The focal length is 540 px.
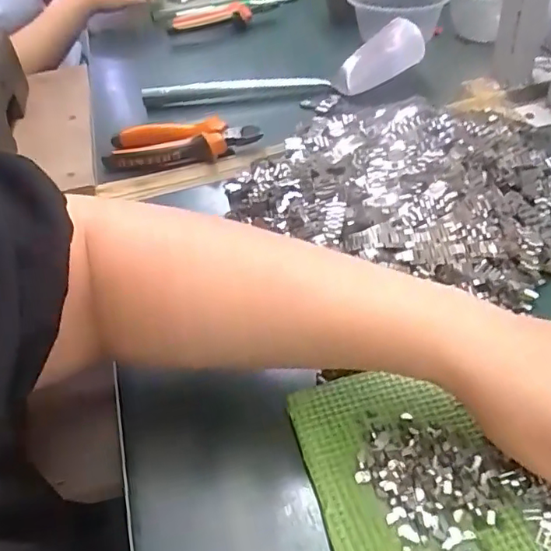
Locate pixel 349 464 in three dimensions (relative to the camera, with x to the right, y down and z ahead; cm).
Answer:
(4.0, 10.0, 29.0)

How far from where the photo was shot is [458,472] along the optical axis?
0.279 metres

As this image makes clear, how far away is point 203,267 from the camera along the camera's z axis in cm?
25.4

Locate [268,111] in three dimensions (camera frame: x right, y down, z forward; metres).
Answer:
(-0.009, -0.190, 0.632)

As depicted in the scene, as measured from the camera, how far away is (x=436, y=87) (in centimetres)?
66.7

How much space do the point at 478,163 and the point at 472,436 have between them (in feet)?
0.775

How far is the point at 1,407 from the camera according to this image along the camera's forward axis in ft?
0.701

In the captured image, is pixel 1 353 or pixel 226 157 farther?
pixel 226 157

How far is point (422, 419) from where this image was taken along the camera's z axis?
0.994 ft

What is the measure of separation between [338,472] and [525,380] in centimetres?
11.0

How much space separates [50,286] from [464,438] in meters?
0.221

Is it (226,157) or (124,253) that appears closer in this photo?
(124,253)

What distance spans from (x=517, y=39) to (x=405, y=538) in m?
0.487

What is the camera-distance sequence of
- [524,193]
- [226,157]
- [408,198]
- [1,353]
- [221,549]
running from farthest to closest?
[226,157] > [524,193] > [408,198] > [221,549] > [1,353]

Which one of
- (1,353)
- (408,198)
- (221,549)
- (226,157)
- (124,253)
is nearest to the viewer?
(1,353)

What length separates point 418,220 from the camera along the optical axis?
370 millimetres

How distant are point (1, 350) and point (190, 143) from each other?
1.149 feet

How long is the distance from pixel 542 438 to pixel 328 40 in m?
0.799

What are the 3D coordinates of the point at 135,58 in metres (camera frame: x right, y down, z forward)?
(-0.218, -0.339, 0.851)

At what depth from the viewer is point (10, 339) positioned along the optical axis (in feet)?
0.683

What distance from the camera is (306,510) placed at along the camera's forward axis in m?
0.284

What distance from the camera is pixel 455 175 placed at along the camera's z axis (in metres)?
0.419

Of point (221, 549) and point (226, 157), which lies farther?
point (226, 157)
